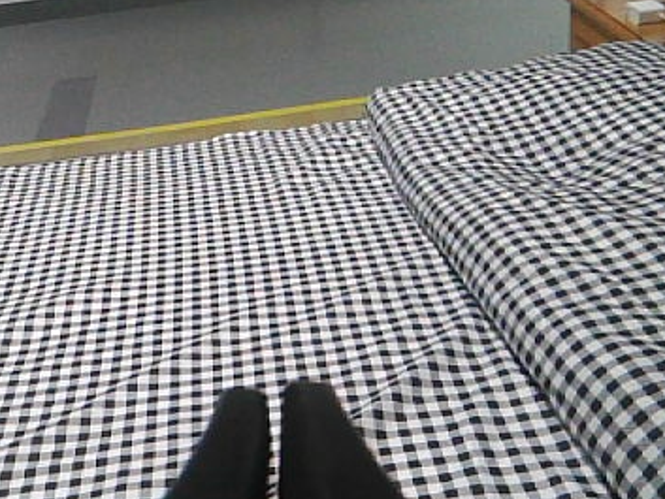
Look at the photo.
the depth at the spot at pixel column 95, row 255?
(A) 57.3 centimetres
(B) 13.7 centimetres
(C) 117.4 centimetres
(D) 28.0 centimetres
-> (C) 117.4 centimetres
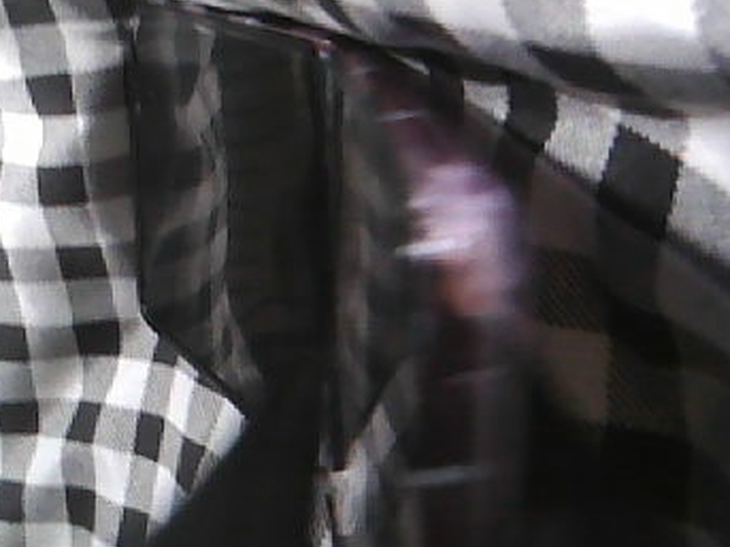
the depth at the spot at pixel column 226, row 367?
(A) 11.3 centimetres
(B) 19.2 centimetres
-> (B) 19.2 centimetres
